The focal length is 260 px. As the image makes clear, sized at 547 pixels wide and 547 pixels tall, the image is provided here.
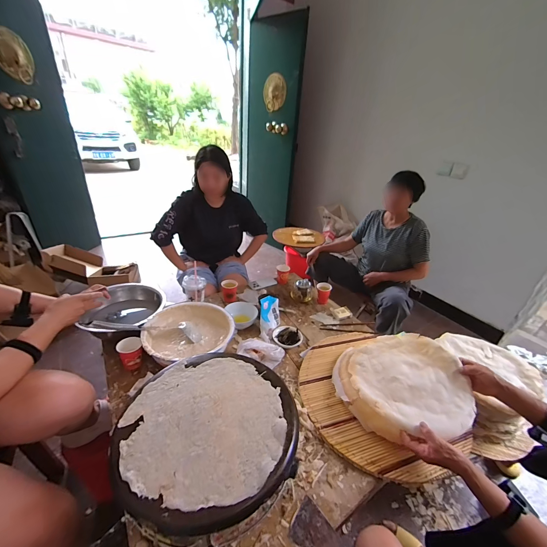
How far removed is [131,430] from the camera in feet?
1.875

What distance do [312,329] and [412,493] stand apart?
75.1 centimetres

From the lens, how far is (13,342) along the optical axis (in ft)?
2.257

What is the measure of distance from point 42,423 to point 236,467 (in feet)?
1.584

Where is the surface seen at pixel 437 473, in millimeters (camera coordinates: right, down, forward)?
(408, 493, 638)

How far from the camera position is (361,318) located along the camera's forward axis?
7.130 ft

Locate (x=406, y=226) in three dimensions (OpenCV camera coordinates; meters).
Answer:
(0.786, -0.280, 1.533)

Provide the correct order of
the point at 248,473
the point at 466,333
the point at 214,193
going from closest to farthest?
1. the point at 248,473
2. the point at 214,193
3. the point at 466,333

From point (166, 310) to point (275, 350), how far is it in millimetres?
452

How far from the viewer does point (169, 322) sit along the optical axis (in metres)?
1.040

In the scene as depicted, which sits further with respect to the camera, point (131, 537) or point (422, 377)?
point (422, 377)

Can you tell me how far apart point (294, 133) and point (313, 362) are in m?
2.258

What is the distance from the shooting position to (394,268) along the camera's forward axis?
160.2 centimetres

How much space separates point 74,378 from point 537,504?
1.727 meters

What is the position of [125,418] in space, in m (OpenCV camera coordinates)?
(-0.324, 0.319, 0.595)

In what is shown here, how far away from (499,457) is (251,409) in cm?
95.4

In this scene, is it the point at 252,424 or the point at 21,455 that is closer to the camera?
the point at 252,424

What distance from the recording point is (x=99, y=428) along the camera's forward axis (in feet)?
3.150

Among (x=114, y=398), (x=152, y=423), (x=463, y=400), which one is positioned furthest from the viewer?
(x=114, y=398)

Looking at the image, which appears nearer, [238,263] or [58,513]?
[58,513]

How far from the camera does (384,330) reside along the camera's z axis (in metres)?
1.443

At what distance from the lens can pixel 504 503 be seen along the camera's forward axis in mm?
542

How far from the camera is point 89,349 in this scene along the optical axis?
5.591 ft
